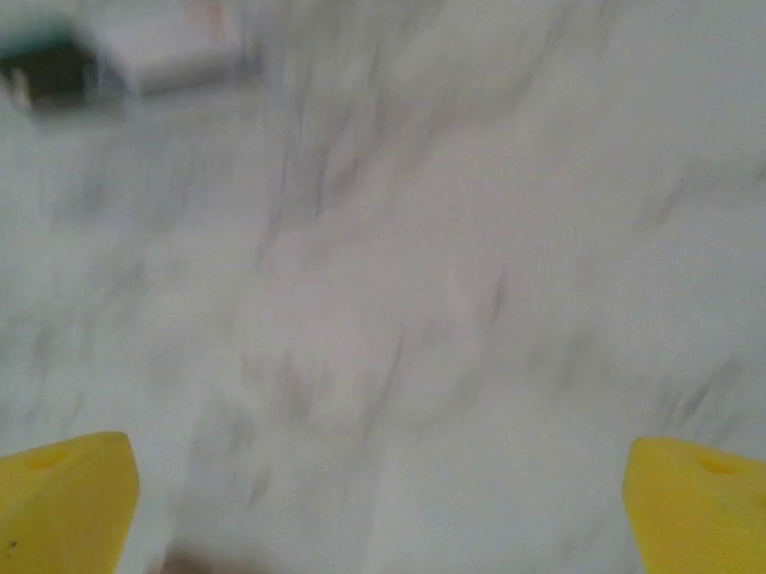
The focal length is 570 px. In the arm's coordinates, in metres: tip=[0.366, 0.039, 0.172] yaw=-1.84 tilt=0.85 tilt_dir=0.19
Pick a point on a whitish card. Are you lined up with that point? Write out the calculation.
Whitish card: pixel (167, 47)
Spot straight below the gripper: (559, 441)
Error right in the image ≈ -0.160 m
Error up in the image ≈ 0.185 m
Image right, in the arm's axes = (cos(yaw), sin(yaw)) = (cos(-1.84), sin(-1.84)) = (-0.266, -0.964)
Image up, in the arm's axes = (-sin(yaw), cos(yaw)) = (0.964, -0.266)
Move = error right · image right + error up · image up = -0.160 · (-0.266, -0.964) + 0.185 · (0.964, -0.266) = (0.221, 0.105) m
Target = tip + move = (0.366, 0.039) + (0.221, 0.105) = (0.587, 0.144) m
Length of the move = √(0.221² + 0.105²) = 0.245 m
Lined up (within 0.02 m)? 0.245 ≥ 0.02, so no
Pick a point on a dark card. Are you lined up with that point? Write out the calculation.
Dark card: pixel (51, 74)
Spot straight below the gripper: (559, 441)
Error right in the image ≈ -0.245 m
Error up in the image ≈ 0.191 m
Image right, in the arm's axes = (cos(yaw), sin(yaw)) = (cos(-1.84), sin(-1.84)) = (-0.266, -0.964)
Image up, in the arm's axes = (-sin(yaw), cos(yaw)) = (0.964, -0.266)
Move = error right · image right + error up · image up = -0.245 · (-0.266, -0.964) + 0.191 · (0.964, -0.266) = (0.249, 0.185) m
Target = tip + move = (0.366, 0.039) + (0.249, 0.185) = (0.615, 0.224) m
Length of the move = √(0.249² + 0.185²) = 0.310 m
Lined up (within 0.02 m)? 0.310 ≥ 0.02, so no
